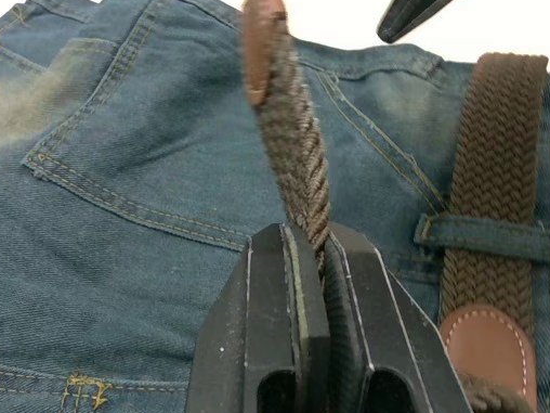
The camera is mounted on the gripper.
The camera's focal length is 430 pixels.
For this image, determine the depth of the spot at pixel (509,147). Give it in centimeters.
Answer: Approx. 18.2 centimeters
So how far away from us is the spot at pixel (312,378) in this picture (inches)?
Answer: Approx. 2.4 inches
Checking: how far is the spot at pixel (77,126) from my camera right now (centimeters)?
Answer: Approx. 23.7 centimeters
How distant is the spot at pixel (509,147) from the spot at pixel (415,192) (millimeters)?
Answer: Approx. 44 millimeters
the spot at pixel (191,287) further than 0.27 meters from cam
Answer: No
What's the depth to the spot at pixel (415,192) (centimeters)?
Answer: Approx. 19.9 centimeters
